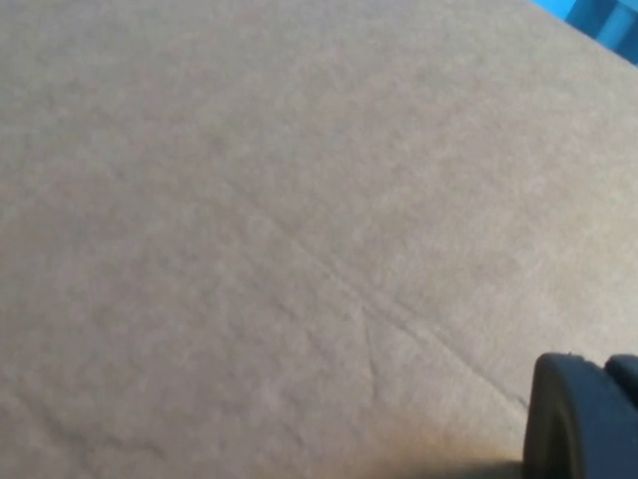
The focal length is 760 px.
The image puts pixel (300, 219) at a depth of 6.9 inches.
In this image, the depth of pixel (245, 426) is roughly 5.5 inches.
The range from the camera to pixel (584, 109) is 9.3 inches.
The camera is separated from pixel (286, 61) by 8.4 inches.
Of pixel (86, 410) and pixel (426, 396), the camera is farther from pixel (426, 396).
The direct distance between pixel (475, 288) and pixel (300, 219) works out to 1.7 inches.
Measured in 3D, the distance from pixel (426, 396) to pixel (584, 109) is 4.8 inches.
